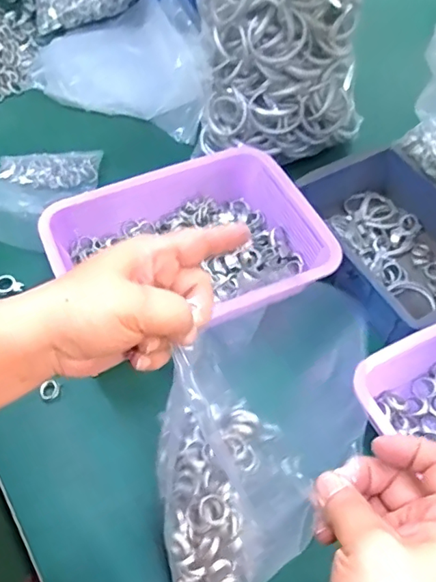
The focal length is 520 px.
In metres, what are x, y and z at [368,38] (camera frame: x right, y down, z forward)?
(0.278, -0.468, 1.032)

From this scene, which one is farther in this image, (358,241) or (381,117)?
(381,117)

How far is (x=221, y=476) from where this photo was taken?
0.44m

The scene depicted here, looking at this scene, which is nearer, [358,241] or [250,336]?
[250,336]

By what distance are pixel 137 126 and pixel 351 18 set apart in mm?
322

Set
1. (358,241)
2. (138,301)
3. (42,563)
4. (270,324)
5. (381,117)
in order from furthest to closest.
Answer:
(381,117) > (358,241) > (270,324) > (42,563) > (138,301)

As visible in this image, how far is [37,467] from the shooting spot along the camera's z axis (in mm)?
540

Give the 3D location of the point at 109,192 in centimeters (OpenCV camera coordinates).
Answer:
(-13.3, -11.9, 64.3)

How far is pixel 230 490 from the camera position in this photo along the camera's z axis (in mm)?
428

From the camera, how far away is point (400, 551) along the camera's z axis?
22.2 centimetres

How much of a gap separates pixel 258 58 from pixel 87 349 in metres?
0.52

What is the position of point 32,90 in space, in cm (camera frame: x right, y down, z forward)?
(-28.6, -30.6, 81.9)

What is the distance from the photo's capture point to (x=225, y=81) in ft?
2.28

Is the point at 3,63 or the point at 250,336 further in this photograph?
the point at 3,63

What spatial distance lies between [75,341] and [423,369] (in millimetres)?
435

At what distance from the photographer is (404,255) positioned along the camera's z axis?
0.68 meters

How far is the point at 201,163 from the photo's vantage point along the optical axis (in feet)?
2.23

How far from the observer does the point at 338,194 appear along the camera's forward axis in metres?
0.73

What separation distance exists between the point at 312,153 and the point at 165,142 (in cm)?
21.4

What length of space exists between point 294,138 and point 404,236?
0.20 metres

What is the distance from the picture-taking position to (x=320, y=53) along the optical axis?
0.67 metres

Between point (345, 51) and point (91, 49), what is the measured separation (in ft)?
1.52

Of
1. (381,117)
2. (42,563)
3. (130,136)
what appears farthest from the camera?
(381,117)
